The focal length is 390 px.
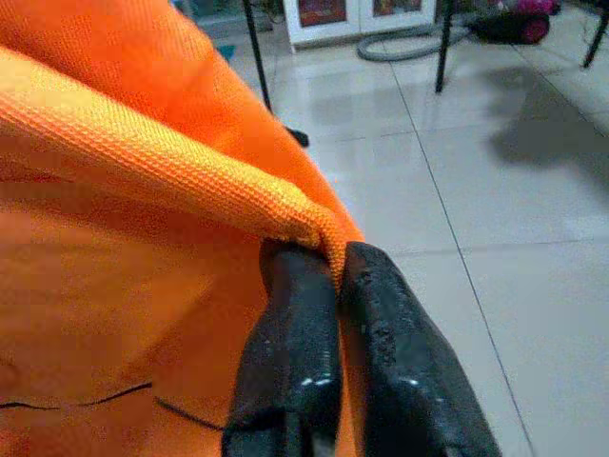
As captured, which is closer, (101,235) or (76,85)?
(76,85)

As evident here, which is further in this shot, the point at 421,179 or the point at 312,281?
the point at 421,179

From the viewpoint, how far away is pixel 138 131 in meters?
0.07

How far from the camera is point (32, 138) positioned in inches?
2.59

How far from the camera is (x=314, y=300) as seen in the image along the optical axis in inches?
2.60

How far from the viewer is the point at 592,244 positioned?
2.770ft

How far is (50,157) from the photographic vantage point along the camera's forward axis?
0.223 ft

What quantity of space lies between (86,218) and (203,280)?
36 mm

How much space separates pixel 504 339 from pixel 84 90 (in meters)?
0.84

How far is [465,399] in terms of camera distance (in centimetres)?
5.6

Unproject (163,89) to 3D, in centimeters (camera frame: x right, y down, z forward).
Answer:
(-3.4, -3.2, 8.9)

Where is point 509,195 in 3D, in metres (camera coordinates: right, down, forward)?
(0.521, -0.078, 0.972)

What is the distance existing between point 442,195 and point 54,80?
1.03 meters

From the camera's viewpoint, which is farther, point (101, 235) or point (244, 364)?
point (101, 235)

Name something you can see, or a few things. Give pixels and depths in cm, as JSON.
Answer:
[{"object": "orange hem", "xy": [285, 223], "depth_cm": 7.7}]

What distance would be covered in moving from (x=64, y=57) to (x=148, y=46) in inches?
0.69

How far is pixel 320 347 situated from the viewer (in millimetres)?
57

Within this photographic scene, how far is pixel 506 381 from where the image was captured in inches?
27.52
